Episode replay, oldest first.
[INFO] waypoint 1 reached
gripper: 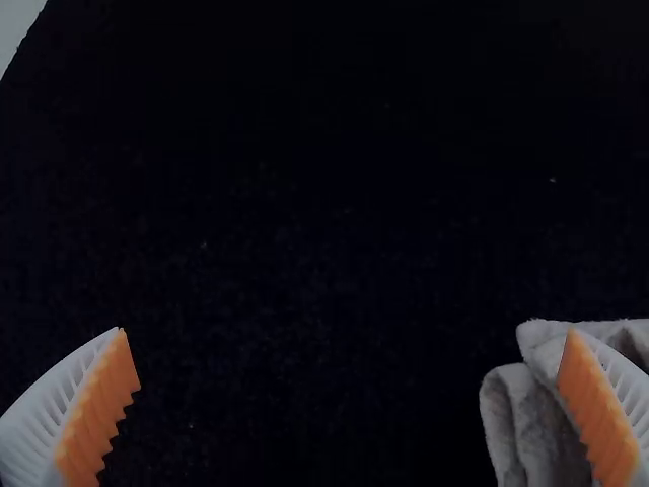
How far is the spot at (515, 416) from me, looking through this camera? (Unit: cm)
18.7 centimetres.

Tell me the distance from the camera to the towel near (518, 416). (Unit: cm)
18.4 centimetres.

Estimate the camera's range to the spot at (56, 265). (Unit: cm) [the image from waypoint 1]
20.8 centimetres.

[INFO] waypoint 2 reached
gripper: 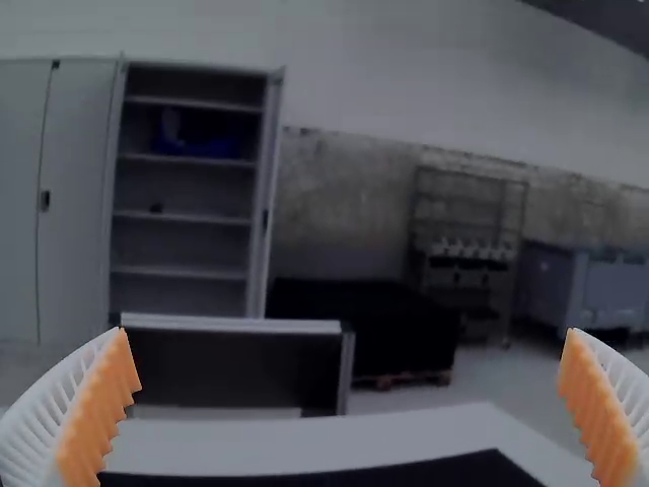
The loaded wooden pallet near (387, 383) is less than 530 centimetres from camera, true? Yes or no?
Yes.

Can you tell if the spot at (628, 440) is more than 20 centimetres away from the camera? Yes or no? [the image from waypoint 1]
No.

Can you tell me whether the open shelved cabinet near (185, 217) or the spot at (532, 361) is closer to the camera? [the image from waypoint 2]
The open shelved cabinet near (185, 217).

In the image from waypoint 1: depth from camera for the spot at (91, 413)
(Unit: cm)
9.4 centimetres.

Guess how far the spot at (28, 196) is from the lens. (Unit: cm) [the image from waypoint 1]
22.4 centimetres.

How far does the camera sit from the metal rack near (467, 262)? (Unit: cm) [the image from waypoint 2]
438.1 centimetres.

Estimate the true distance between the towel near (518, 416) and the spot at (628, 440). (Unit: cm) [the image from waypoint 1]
11.0 centimetres.

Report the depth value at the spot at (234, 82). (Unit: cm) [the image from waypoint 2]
354.7 centimetres.

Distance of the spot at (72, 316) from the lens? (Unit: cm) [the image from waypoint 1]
19.8 centimetres.

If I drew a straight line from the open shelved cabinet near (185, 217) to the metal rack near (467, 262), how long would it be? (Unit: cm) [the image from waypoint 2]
220.0 centimetres.

